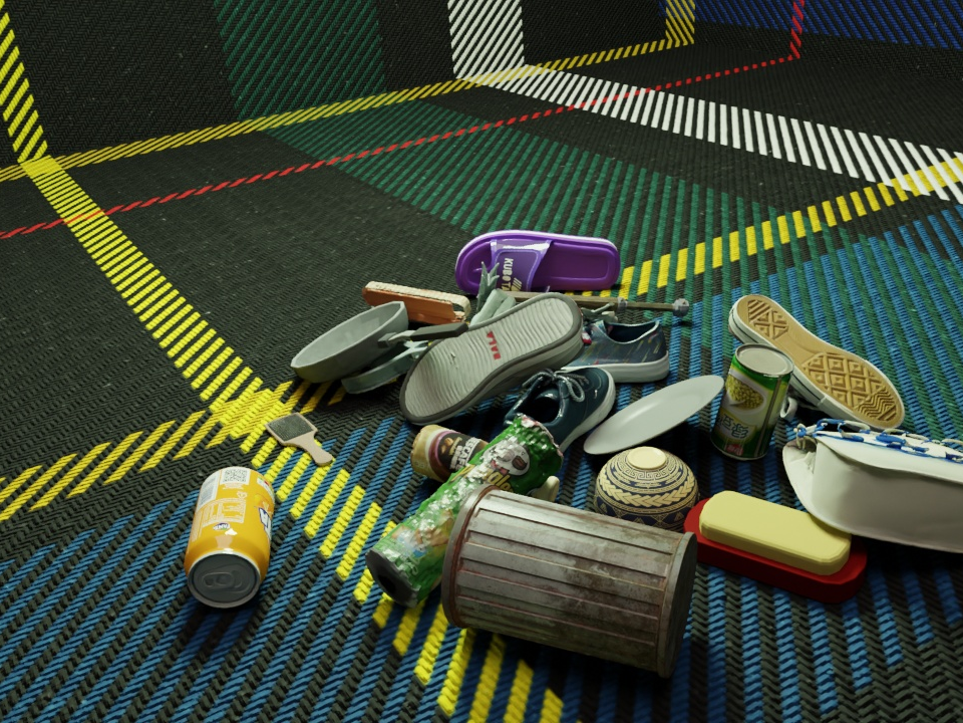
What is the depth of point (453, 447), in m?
0.993
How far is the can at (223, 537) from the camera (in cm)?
93.1
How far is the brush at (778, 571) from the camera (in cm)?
89.7
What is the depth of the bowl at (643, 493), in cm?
97.9
